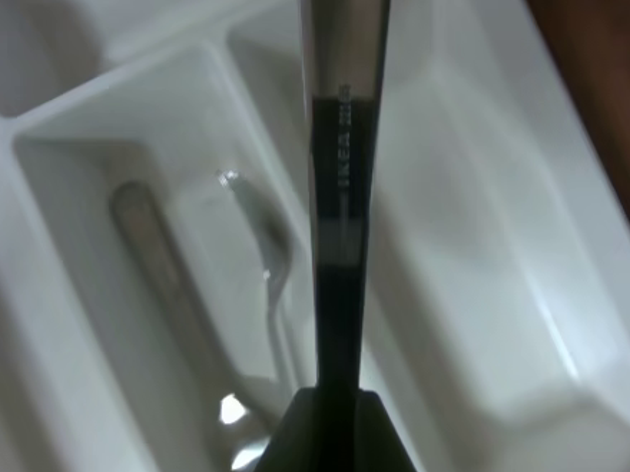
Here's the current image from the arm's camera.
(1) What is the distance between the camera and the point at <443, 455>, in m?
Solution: About 0.221 m from the camera.
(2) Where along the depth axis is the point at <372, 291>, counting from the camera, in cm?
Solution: Around 23.4 cm.
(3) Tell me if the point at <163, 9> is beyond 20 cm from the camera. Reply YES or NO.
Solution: YES
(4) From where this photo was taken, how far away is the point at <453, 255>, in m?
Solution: Approximately 0.231 m.
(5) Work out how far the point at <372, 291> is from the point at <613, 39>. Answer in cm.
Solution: 17.7 cm
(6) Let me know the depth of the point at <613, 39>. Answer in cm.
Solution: Maybe 22.9 cm.
